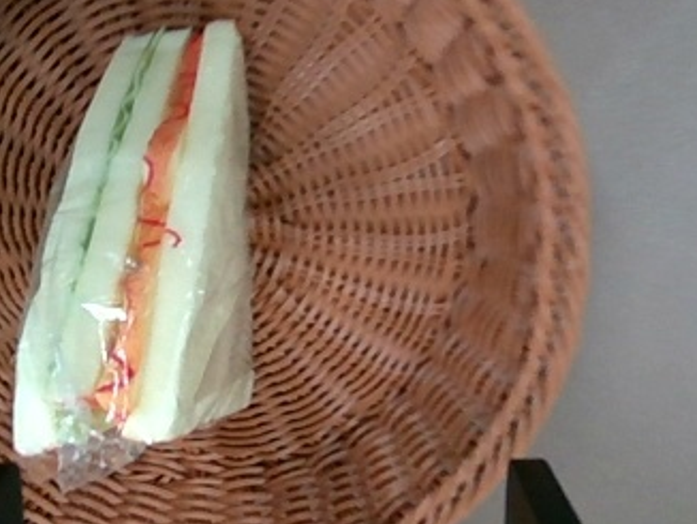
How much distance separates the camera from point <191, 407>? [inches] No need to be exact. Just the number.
10
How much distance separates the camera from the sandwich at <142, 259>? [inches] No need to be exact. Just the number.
10
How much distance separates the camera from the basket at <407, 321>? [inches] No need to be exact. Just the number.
13
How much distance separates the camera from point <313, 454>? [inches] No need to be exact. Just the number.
14
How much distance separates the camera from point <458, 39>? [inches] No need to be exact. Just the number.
11
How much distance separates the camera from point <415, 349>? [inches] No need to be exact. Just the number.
13
